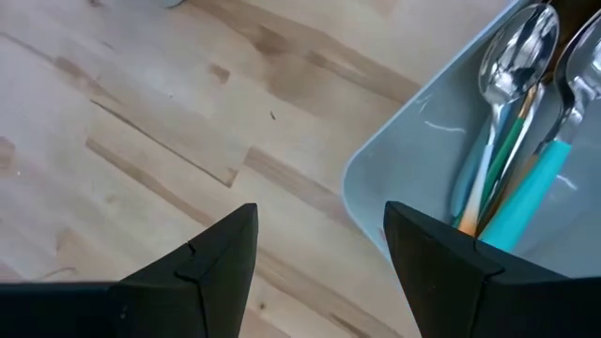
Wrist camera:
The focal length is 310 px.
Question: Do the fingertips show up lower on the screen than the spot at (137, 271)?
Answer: No.

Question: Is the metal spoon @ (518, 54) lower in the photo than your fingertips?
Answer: No.

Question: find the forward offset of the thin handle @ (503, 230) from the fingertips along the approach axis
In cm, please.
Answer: Counting only the direction the gripper points, the thin handle @ (503, 230) is ahead of the jaw tips by 6.2 centimeters.

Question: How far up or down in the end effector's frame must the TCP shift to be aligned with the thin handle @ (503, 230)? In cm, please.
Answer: The up/down move of the end effector in its own frame that lines it up with the thin handle @ (503, 230) is 4.4 centimeters down.

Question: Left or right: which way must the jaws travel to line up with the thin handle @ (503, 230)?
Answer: To center on the thin handle @ (503, 230), the arm must translate right.

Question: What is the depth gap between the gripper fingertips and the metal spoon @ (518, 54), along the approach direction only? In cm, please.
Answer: The axial distance from the jaws to the metal spoon @ (518, 54) is 8.8 centimeters.

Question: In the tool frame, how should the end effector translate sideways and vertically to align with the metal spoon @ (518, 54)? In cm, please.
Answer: The in-plane displacement from the gripper axis to the metal spoon @ (518, 54) amounts to 11.4 centimeters to the right and 5.5 centimeters up.

